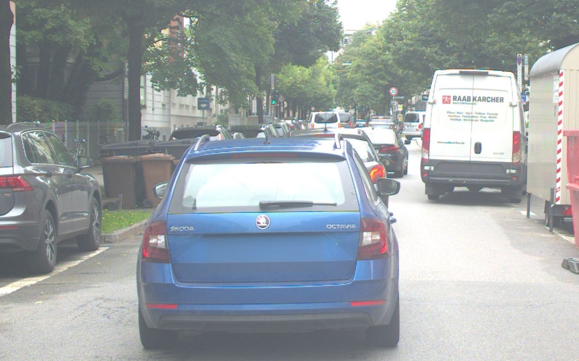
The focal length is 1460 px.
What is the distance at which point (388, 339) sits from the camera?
952cm

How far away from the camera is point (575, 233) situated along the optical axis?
21229 mm

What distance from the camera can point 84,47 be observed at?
52.0m

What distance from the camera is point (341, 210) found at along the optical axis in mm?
8821

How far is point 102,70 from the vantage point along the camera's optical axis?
50758 millimetres

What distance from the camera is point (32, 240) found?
15.3m

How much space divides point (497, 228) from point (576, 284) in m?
7.56

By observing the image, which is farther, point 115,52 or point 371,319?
point 115,52

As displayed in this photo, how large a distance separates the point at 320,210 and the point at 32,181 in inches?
280

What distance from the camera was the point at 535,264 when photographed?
642 inches

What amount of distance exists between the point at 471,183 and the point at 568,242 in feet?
35.8

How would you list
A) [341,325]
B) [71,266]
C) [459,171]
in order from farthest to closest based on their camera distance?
[459,171]
[71,266]
[341,325]

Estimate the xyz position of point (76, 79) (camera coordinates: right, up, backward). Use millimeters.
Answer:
(-7559, 3576, -52109)

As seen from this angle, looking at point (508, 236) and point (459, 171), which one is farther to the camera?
point (459, 171)

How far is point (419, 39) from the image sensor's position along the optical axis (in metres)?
69.6

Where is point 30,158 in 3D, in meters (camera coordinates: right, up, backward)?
(-2.75, 0.23, -15.54)

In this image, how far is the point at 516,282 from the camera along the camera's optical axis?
14.2 m

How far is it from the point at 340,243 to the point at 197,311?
3.12 ft

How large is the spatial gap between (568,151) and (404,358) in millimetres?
12267

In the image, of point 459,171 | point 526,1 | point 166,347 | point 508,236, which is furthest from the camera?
point 526,1

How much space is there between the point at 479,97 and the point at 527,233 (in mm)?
7759

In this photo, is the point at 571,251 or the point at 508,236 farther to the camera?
the point at 508,236

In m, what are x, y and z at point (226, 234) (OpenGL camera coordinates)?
(-0.38, -0.32, -8.80)
